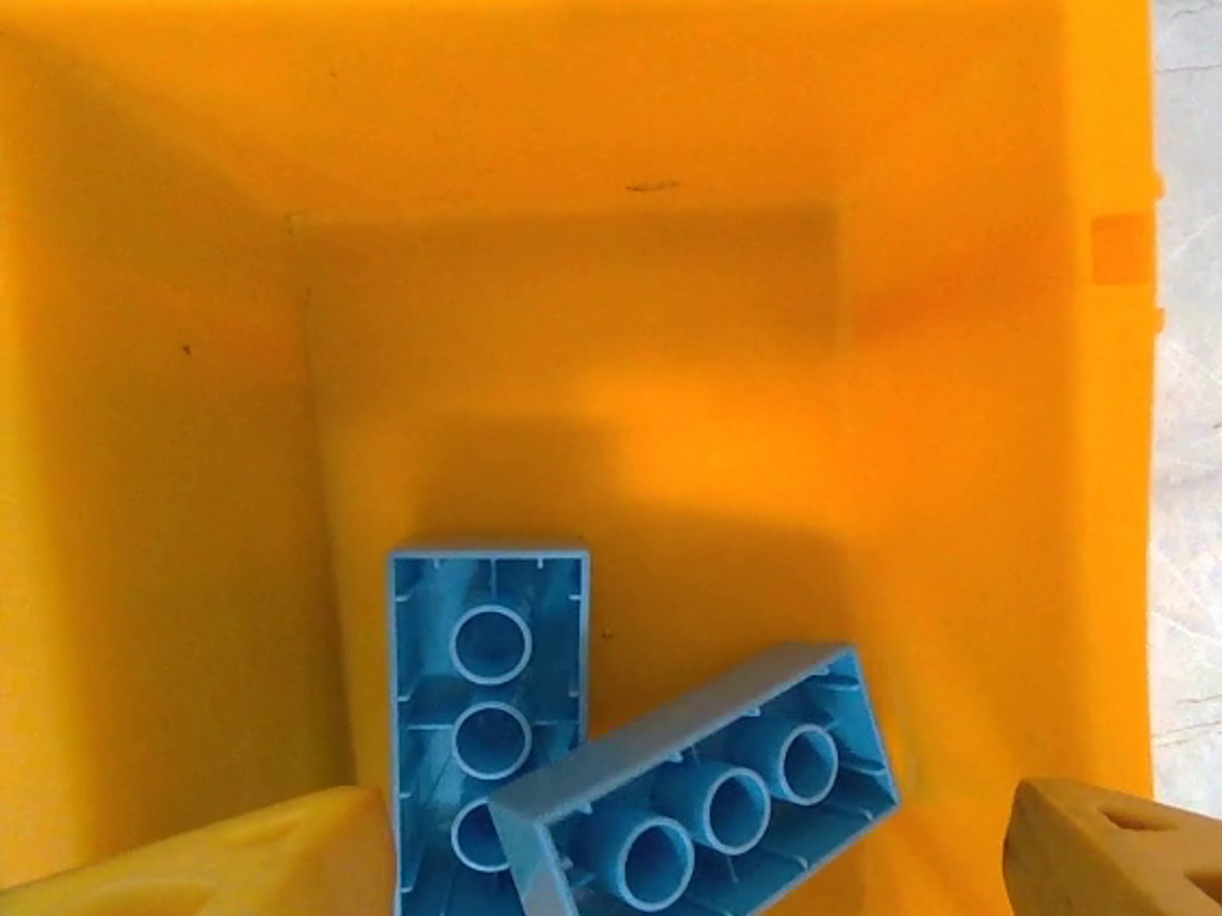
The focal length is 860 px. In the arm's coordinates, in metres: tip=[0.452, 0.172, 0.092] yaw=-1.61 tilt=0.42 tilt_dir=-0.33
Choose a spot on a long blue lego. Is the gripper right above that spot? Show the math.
Long blue lego: pixel (678, 823)
Spot straight below the gripper: (670, 741)
Gap right in the picture ≈ 0.000 m
Gap up in the picture ≈ -0.010 m
Picture right, in the arm's axes = (cos(yaw), sin(yaw)) = (cos(-1.61), sin(-1.61)) = (-0.039, -0.999)
Picture up, in the arm's axes = (-sin(yaw), cos(yaw)) = (0.999, -0.039)
Move = gap right * picture right + gap up * picture up = 0.000 * (-0.039, -0.999) + (-0.010) * (0.999, -0.039) = (-0.010, 0.000) m
Target = tip + move = (0.452, 0.172) + (-0.010, 0.000) = (0.442, 0.172) m
Distance to move = sqrt((-0.010)^2 + 0.000^2) = 0.010 m
Lined up (within 0.02 m)? 0.010 < 0.02, so yes
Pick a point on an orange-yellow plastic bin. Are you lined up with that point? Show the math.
Orange-yellow plastic bin: pixel (749, 291)
Spot straight below the gripper: (670, 741)
Gap right in the picture ≈ 0.019 m
Gap up in the picture ≈ 0.072 m
Picture right, in the arm's axes = (cos(yaw), sin(yaw)) = (cos(-1.61), sin(-1.61)) = (-0.039, -0.999)
Picture up, in the arm's axes = (-sin(yaw), cos(yaw)) = (0.999, -0.039)
Move = gap right * picture right + gap up * picture up = 0.019 * (-0.039, -0.999) + 0.072 * (0.999, -0.039) = (0.071, -0.022) m
Target = tip + move = (0.452, 0.172) + (0.071, -0.022) = (0.523, 0.150) m
Distance to move = sqrt(0.071^2 + (-0.022)^2) = 0.074 m
Lined up (within 0.02 m)? 0.074 >= 0.02, so no
